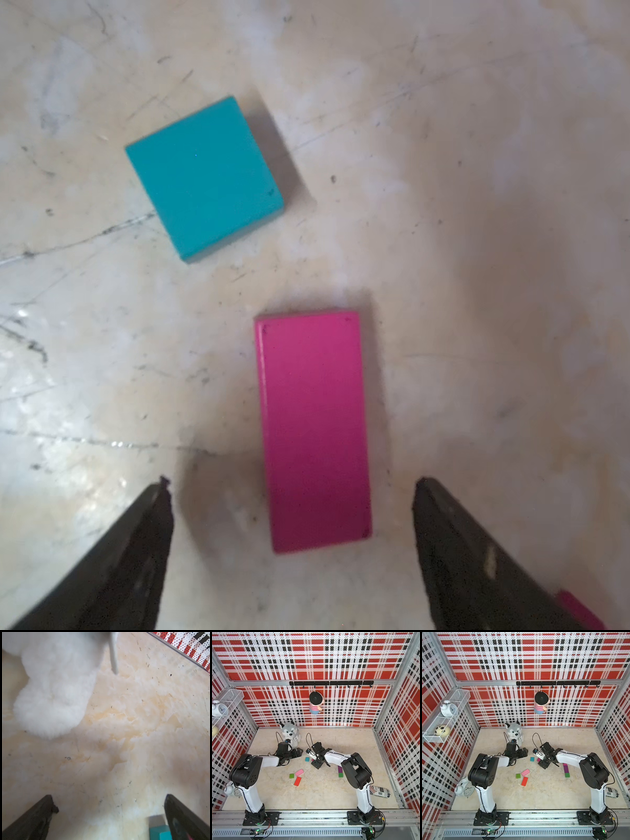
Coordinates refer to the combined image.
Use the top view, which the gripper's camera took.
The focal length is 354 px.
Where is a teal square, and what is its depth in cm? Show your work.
Pixel: (204, 177)
Endpoints: (154, 206), (261, 153)
Size in pixels = √((261 - 154)² + (206 - 153)²) = 119 px
True size ≈ 3.0 cm
Depth = focal length · true size / size in pixels = 354 · 3.0 / 119 = 8.9 cm
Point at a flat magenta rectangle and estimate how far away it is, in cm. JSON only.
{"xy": [314, 430], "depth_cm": 9.5}
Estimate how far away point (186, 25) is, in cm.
10.1
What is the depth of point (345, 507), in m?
0.10
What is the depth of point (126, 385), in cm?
10.3
